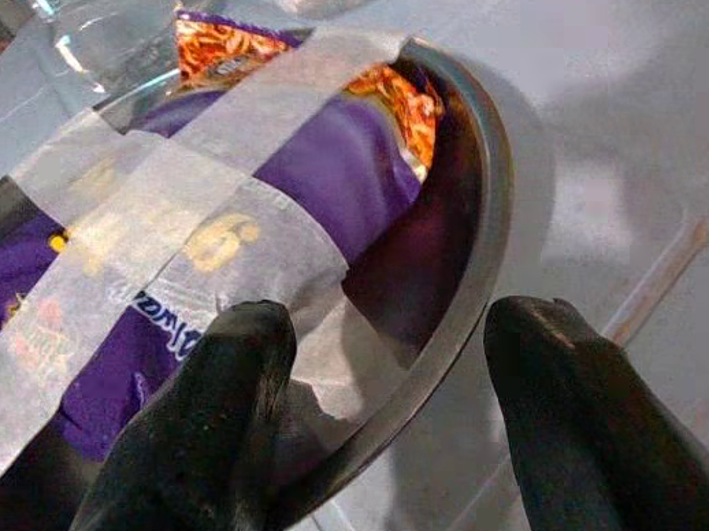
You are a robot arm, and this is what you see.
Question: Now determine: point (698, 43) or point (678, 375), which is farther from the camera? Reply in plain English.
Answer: That would be point (698, 43).

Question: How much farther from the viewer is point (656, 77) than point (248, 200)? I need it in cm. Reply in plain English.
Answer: About 2.6 cm further away.

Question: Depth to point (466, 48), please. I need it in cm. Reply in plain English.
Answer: Point (466, 48) sits about 18.9 cm away.

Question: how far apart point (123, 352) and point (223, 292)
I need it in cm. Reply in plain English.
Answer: They're about 2.4 cm apart.

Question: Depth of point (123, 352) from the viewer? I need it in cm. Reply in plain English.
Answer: It's roughly 11.5 cm from the lens.

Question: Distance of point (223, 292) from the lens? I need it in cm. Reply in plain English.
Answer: Maybe 11.8 cm.

